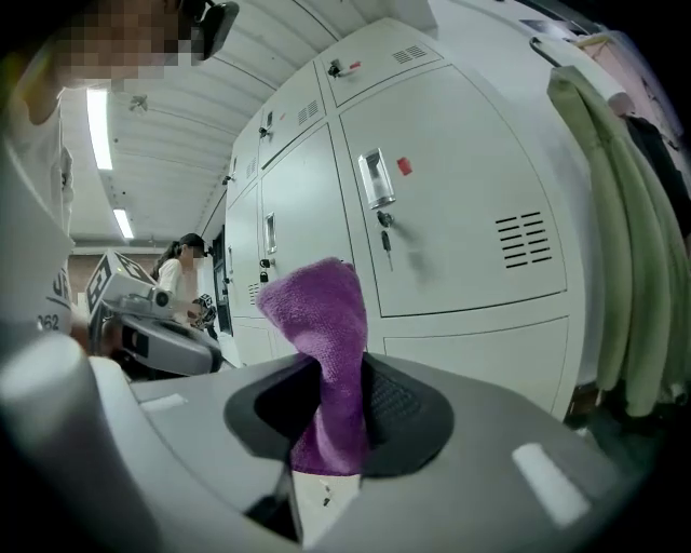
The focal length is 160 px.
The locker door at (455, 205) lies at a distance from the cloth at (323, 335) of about two hundred nineteen millimetres.
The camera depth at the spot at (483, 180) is one hundred fifty-five millimetres.
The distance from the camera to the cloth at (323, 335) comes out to eighty-three millimetres.
